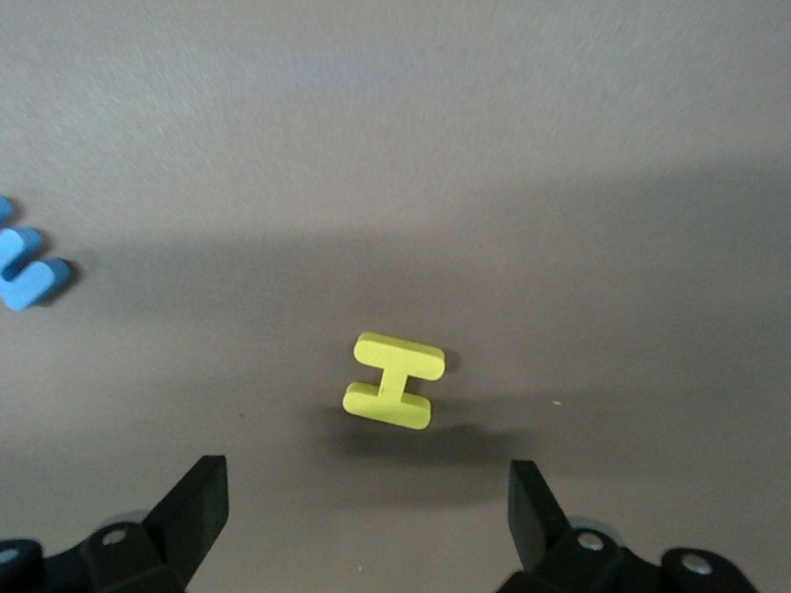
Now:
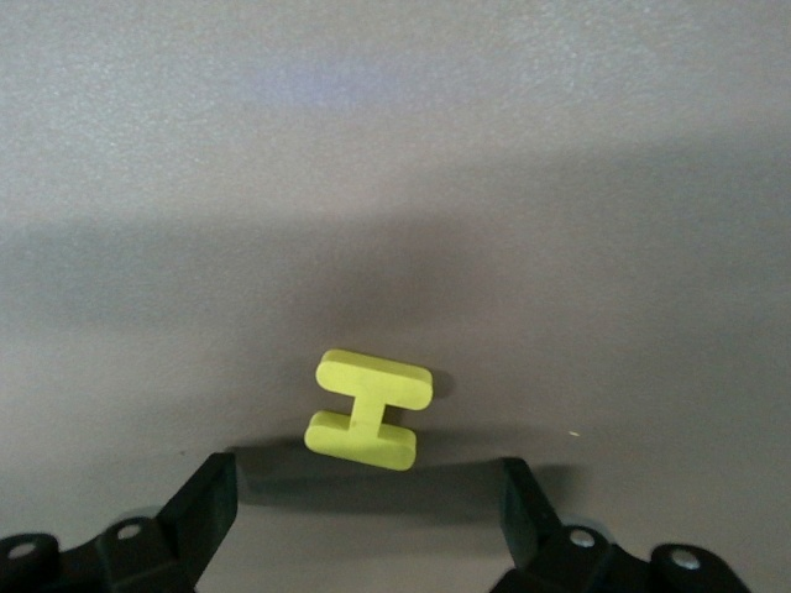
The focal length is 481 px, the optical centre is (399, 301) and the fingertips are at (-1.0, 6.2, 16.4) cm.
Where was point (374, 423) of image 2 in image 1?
[398, 390]
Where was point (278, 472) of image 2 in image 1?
[320, 430]
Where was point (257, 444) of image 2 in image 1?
[304, 407]
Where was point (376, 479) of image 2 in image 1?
[398, 435]
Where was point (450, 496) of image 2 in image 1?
[458, 451]
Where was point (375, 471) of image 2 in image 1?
[397, 429]
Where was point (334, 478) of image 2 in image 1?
[365, 434]
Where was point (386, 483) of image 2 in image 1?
[406, 438]
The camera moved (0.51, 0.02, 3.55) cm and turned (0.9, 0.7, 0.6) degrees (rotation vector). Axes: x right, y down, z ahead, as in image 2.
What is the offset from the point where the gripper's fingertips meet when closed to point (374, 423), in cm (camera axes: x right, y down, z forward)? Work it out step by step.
Same point in image 1: (398, 390)
Lens distortion: small
With the camera's turn undone = (398, 390) rotated by (-0.9, -0.7, -0.6) degrees = (393, 398)
Parallax in y = 398 - 423 = -25 px
Pixels from centre = 398 - 301 = 97 px
Depth = (focal length × move down - pixels from centre × move ahead) / parallax = (481 × 0.02 - 97 × 3.55) / (-25) = (9.62 - 344.35) / (-25) = -334.73 / (-25) = 13.4 cm
Right of the camera = (x - centre x) × depth / focal length = (374 - 399) × 13.4 / 481 = -0.7 cm
Down from the camera = (y - centre y) × depth / focal length = (423 - 301) × 13.4 / 481 = 3.4 cm
From the fingertips = (right, down, depth) - fingertips = (-0.7, 3.4, 13.4) - (-1.0, 6.2, 16.4) = (0.3, -2.8, -3.0) cm
Would the fingertips close on that exact spot? no
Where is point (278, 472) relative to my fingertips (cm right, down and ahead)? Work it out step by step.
Same point in image 1: (320, 430)
Lens distortion: small
With the camera's turn undone = (320, 430) rotated by (-0.9, -0.7, -0.6) degrees = (315, 439)
Parallax in x = 315 - 278 = 37 px
Pixels from centre = 315 - 399 = -84 px
Depth = (focal length × move right - pixels from centre × move ahead) / parallax = (481 × 0.51 - (-84) × 3.55) / 37 = (245.31 - (-298.2)) / 37 = 543.51 / 37 = 14.7 cm
Right of the camera = (x - centre x) × depth / focal length = (278 - 399) × 14.7 / 481 = -3.7 cm
Down from the camera = (y - centre y) × depth / focal length = (472 - 301) × 14.7 / 481 = 5.2 cm
From the fingertips = (right, down, depth) - fingertips = (-3.7, 5.2, 14.7) - (-1.0, 6.2, 16.4) = (-2.7, -1.0, -1.7) cm
Would the fingertips close on that exact spot? maybe
